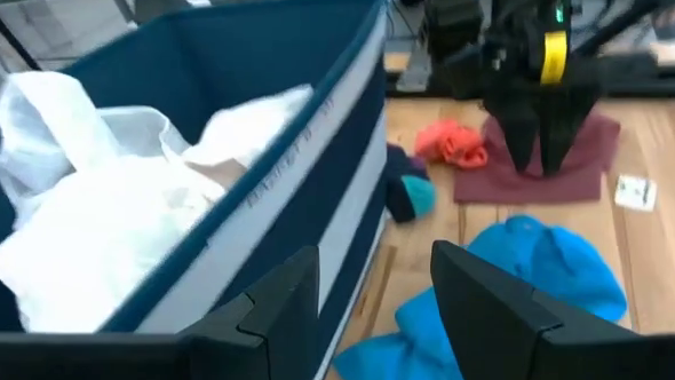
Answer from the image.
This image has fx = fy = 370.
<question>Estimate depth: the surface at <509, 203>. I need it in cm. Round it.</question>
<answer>44 cm</answer>
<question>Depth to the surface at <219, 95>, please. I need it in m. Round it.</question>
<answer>0.44 m</answer>
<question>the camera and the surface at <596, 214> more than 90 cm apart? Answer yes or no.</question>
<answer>no</answer>
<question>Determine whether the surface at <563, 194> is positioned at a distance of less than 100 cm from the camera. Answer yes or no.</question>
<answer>yes</answer>
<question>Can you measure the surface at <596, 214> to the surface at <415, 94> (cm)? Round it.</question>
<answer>35 cm</answer>
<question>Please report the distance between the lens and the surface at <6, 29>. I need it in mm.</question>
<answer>2256 mm</answer>
